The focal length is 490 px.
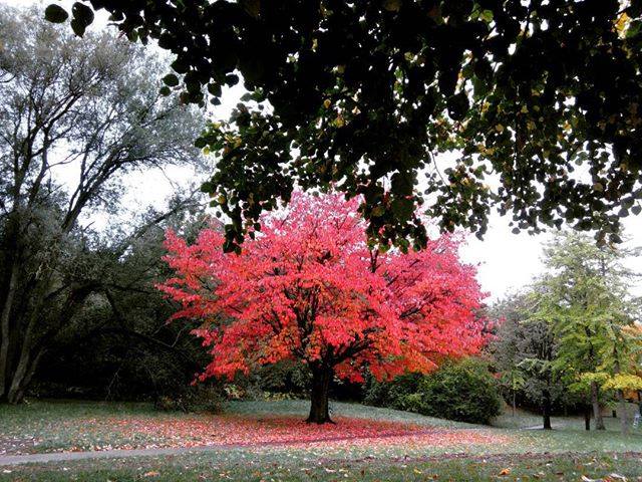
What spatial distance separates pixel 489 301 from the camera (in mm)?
30609

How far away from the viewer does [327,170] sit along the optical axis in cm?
522

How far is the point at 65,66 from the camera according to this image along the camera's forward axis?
16609 millimetres

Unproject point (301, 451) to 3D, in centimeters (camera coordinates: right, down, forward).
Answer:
(-38, 410, 963)

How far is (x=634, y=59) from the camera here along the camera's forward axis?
417cm

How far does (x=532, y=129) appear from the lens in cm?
541

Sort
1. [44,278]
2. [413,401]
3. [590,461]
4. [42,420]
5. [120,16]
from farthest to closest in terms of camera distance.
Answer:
[413,401] → [44,278] → [42,420] → [590,461] → [120,16]

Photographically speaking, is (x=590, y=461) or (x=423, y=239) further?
(x=590, y=461)

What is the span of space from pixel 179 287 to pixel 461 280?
10135 mm

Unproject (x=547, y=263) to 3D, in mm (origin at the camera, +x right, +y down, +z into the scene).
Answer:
(9588, 957, 20922)

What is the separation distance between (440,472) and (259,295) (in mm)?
8163

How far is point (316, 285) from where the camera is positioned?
14055 mm

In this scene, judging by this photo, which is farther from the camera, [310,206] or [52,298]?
[52,298]

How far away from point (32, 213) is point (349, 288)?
34.5 feet

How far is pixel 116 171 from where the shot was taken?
62.2 feet

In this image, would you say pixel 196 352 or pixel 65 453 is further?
pixel 196 352

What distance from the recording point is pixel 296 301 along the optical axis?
14.1 meters

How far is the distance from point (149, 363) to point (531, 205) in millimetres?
15283

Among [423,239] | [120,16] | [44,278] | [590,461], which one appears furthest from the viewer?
[44,278]

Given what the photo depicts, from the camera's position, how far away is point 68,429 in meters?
12.2

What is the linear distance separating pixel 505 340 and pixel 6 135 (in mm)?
21024

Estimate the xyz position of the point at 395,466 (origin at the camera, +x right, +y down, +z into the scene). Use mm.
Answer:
(1098, 3310, 7254)

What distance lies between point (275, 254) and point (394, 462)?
6.95 meters
